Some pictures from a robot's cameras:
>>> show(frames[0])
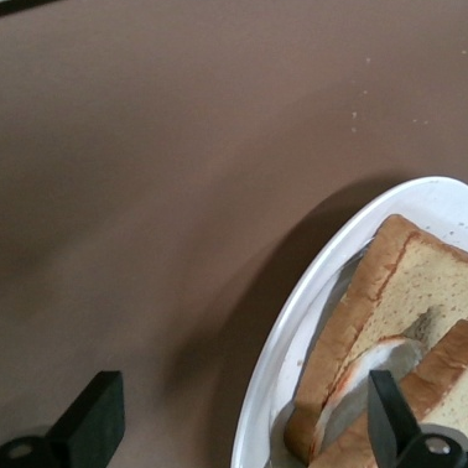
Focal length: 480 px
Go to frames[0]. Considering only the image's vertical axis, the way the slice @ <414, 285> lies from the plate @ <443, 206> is down.
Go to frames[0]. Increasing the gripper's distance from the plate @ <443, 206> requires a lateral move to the left.
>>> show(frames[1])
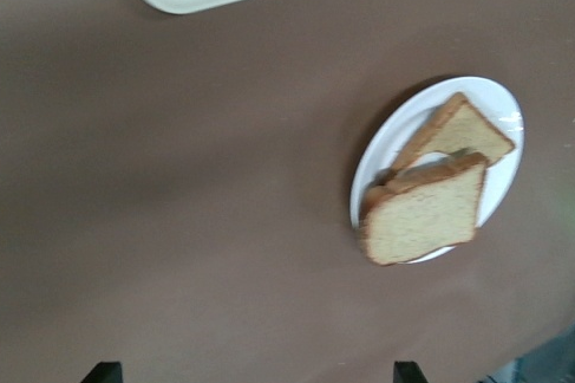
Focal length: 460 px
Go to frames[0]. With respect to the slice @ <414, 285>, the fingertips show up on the left side of the frame.
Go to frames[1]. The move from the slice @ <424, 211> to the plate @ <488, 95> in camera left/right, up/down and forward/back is 6.7cm right, 12.0cm up and 0.0cm forward.
